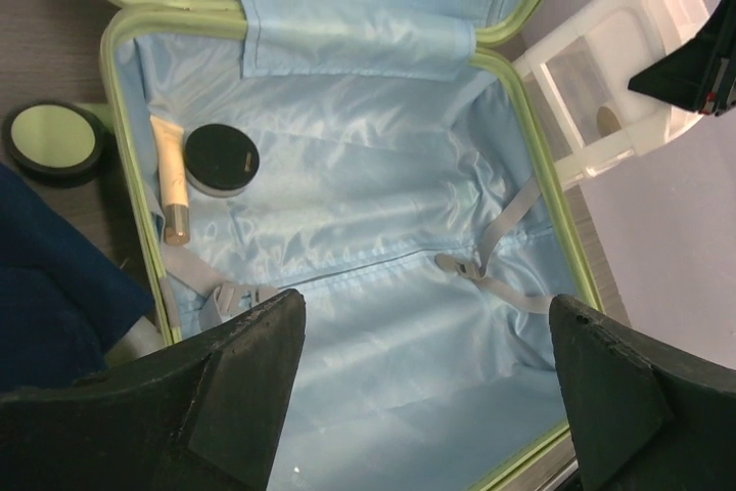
Input: How much further along its pointing direction must the tool tip go to reach the level of the round black compact? Tell me briefly.
Output: Close to 230 mm.
Input: My fingers vs the luggage wheel: how far apart, left to right? Tell me briefly.
Output: Close to 269 mm to the left.
Input: How far away from the fingertips is the beige tube? Answer in a sentence.
Output: That's about 299 mm.
Input: If the hand keeps moving straight where it points, how far until the fingertips are level with the luggage wheel? Tell me briefly.
Output: About 177 mm.
Input: The round black compact sits on which side of the fingers, left or right? Tell me briefly.
Output: Confirmed: left.
